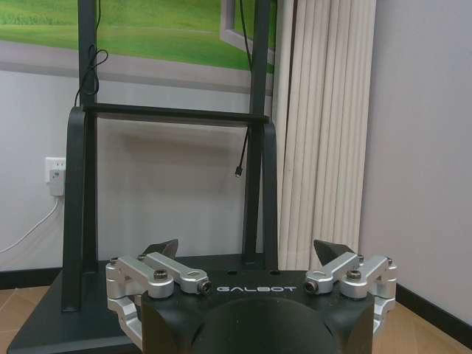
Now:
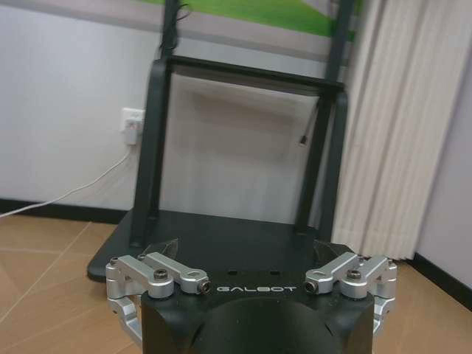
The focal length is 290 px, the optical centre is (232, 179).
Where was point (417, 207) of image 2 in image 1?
[353, 219]
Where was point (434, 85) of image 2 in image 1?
[348, 107]
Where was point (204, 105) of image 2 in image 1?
[135, 145]
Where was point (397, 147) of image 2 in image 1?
[325, 167]
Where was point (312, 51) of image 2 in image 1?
[235, 85]
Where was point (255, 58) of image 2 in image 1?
[182, 95]
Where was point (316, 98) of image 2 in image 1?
[245, 129]
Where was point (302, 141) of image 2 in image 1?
[237, 172]
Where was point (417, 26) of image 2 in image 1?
[324, 58]
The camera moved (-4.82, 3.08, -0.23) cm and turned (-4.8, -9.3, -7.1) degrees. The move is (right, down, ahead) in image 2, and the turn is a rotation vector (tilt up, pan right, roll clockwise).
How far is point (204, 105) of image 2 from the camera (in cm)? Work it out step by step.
Same point in image 1: (135, 145)
Lens distortion: small
Without the rotation = (135, 145) rotated by (4.8, 9.3, 7.1) degrees = (190, 113)
Parallax in x = 190 - 204 = -14 px
Pixels from centre = 190 - 232 = -42 px
Depth = (focal length · move right - pixels from centre · move ahead) / parallax = (290 · (-4.82) - (-42) · (-0.23)) / (-14) = (-1397.8 - 9.66) / (-14) = -1407.46 / (-14) = 100.5 cm
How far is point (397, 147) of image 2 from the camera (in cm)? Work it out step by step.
Same point in image 1: (325, 167)
Lens distortion: small
Without the rotation = (325, 167) rotated by (4.8, 9.3, 7.1) degrees = (383, 156)
Parallax in x = 383 - 397 = -14 px
Pixels from centre = 383 - 232 = 151 px
Depth = (focal length · move right - pixels from centre · move ahead) / parallax = (290 · (-4.82) - 151 · (-0.23)) / (-14) = (-1397.8 - (-34.73)) / (-14) = -1363.07 / (-14) = 97.4 cm
